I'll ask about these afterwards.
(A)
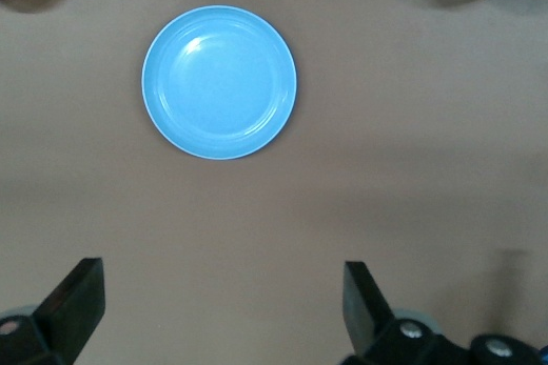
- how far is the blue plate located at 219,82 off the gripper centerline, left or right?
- 3.2 centimeters to the left
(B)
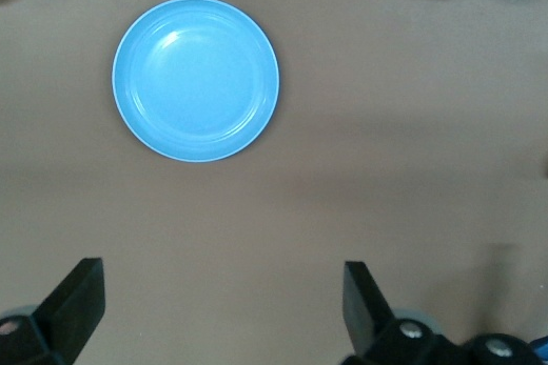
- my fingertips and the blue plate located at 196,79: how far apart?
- 36.5 centimeters
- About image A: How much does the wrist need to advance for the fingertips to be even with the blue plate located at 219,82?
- 38.8 centimeters
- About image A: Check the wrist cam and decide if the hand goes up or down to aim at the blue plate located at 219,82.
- up
